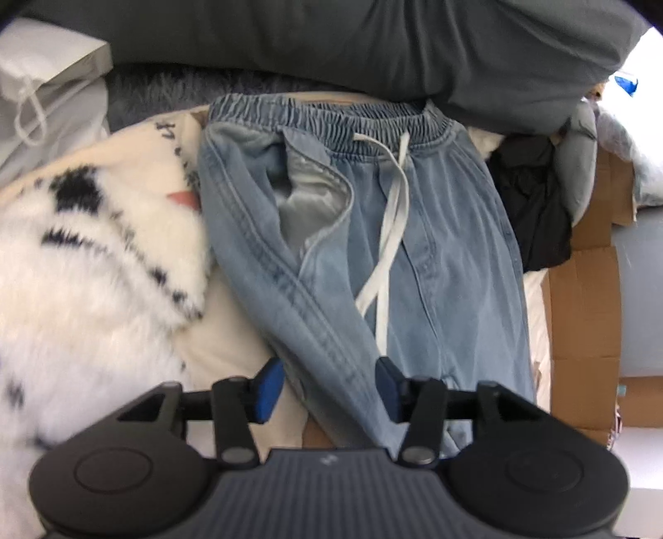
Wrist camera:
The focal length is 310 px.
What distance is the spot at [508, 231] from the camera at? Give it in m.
Approx. 0.396 m.
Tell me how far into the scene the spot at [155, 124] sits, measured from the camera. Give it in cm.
Approx. 16.7 cm.
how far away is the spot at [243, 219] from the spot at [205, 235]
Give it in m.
Approx. 0.031 m.
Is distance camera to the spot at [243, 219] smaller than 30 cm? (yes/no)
Yes.
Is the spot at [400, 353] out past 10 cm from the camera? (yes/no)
Yes.
